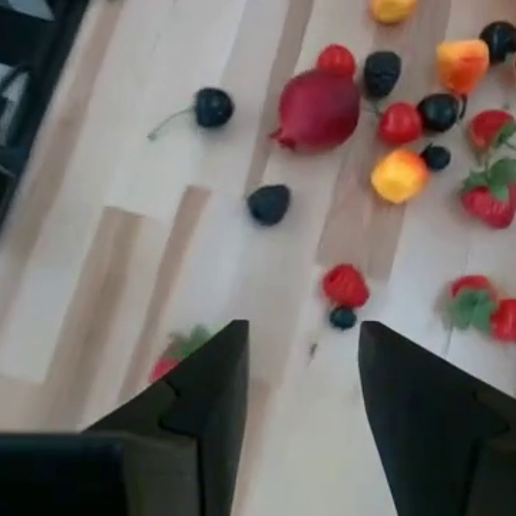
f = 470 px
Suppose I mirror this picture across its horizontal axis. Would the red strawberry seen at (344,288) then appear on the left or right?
right
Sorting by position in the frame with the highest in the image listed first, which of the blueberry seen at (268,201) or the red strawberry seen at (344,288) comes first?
the blueberry
